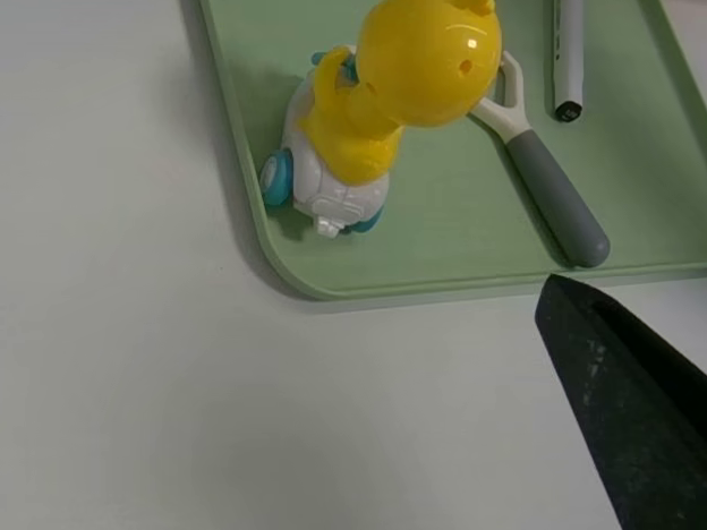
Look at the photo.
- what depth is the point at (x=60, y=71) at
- around 0.314 metres
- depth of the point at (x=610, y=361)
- around 0.110 metres
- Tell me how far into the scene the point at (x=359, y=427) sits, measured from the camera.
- around 0.331 metres
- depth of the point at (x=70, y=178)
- around 0.297 metres
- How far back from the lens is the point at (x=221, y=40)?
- around 0.368 metres
